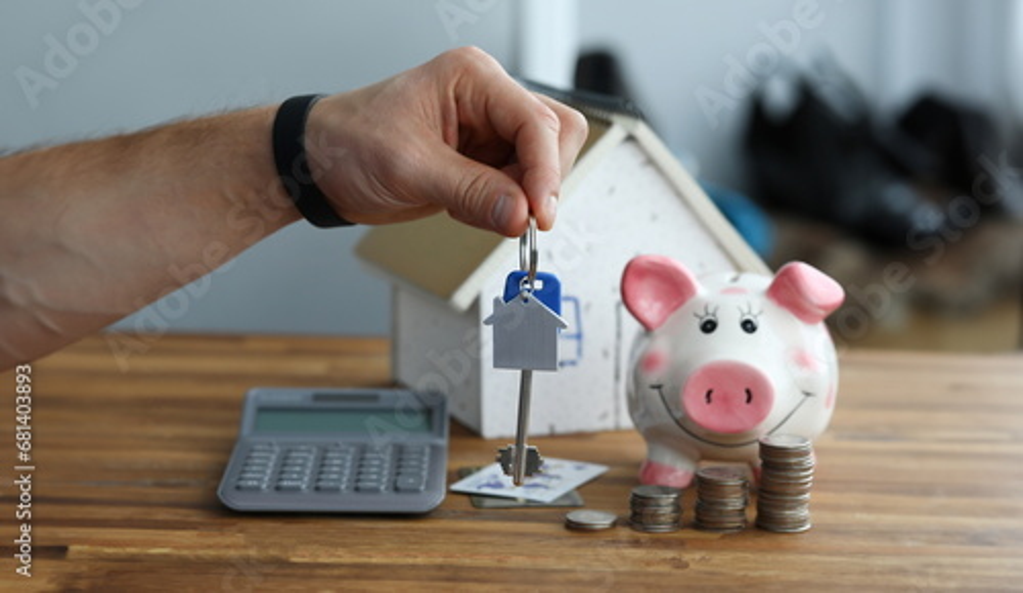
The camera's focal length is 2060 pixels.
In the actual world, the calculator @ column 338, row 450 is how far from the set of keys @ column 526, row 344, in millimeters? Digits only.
197

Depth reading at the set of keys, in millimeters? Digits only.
872

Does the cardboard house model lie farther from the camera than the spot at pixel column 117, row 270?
yes

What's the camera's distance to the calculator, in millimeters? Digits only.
1036

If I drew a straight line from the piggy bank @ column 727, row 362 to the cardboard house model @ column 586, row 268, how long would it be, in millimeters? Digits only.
157

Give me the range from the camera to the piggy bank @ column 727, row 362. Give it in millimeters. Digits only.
987

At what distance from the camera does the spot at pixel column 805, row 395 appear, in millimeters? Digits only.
1003

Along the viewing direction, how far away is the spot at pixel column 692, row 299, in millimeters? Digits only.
1019

